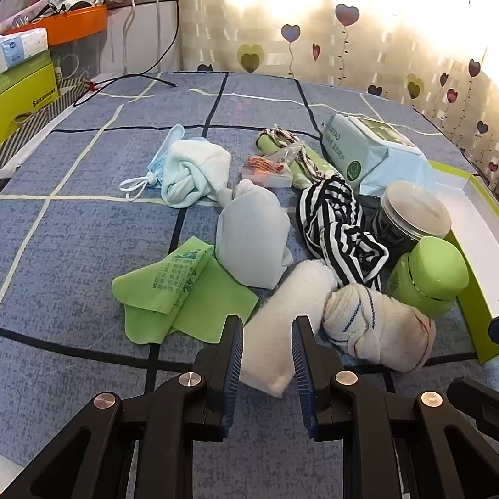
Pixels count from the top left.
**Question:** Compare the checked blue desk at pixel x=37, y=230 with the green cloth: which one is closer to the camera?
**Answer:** The green cloth.

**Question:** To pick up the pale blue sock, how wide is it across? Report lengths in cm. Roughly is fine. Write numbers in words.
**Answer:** Seven centimetres.

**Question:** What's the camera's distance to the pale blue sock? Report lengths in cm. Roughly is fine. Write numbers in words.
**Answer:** Twenty centimetres.

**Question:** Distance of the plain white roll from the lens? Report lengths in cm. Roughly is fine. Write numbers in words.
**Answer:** Eighteen centimetres.

